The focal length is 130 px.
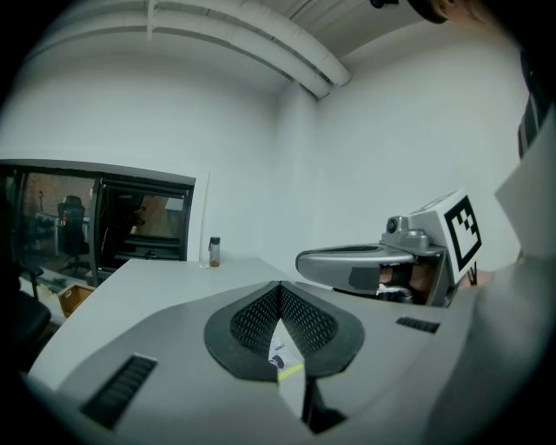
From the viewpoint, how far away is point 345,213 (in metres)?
0.810

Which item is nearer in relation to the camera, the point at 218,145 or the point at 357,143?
the point at 357,143

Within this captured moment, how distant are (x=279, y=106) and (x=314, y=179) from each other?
3.370 feet

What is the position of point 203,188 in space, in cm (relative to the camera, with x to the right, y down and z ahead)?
(-55.1, -23.4, 87.5)

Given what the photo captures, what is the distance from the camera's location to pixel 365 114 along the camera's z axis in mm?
690

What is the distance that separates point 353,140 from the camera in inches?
30.66

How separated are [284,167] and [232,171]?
1.401 ft

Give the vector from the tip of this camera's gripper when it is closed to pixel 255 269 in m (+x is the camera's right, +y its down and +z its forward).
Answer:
(-0.163, 0.289, 0.747)

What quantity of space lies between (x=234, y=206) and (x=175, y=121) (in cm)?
84.9

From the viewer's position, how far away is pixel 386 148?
60.4 centimetres

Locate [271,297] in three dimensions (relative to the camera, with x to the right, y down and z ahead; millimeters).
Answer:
(-6, 61, 94)

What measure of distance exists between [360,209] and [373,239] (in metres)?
0.199

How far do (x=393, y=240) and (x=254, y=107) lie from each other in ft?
5.111

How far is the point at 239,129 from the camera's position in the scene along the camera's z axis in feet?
3.327

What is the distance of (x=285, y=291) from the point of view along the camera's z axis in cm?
9.7

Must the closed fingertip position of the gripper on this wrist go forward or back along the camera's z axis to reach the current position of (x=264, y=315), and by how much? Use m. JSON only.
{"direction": "back", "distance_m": 0.028}

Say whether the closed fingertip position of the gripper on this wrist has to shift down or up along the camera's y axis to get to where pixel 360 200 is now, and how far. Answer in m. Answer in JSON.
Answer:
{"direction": "up", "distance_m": 0.175}

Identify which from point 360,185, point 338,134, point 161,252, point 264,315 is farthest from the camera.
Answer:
point 161,252

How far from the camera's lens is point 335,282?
4.05 inches

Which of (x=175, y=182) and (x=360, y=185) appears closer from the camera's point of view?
(x=360, y=185)

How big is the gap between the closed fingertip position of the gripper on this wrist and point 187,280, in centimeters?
69.4

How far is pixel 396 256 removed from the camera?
0.266 feet

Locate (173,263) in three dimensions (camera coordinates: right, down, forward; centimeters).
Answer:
(-69.4, 29.0, 70.5)

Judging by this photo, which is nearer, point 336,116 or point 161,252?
point 336,116

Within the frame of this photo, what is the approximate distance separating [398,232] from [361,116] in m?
1.094

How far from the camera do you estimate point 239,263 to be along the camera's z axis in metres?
0.931

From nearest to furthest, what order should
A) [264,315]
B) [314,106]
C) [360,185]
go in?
[264,315] < [360,185] < [314,106]
